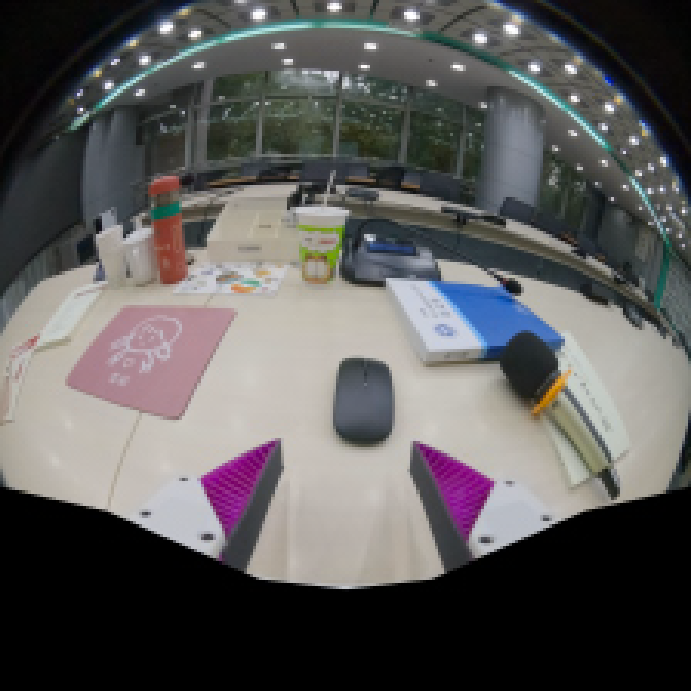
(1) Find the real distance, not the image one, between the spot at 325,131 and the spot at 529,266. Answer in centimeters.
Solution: roughly 407.3 centimeters
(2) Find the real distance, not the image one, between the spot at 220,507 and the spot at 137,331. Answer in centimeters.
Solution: roughly 38.2 centimeters
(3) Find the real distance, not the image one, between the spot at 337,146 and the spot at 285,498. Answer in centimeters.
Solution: roughly 530.9 centimeters
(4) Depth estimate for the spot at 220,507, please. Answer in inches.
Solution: I'd say 3.3 inches.
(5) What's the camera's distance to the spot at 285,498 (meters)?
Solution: Close to 0.189 meters.
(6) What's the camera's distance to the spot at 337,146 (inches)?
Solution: Somewhere near 155.5 inches.
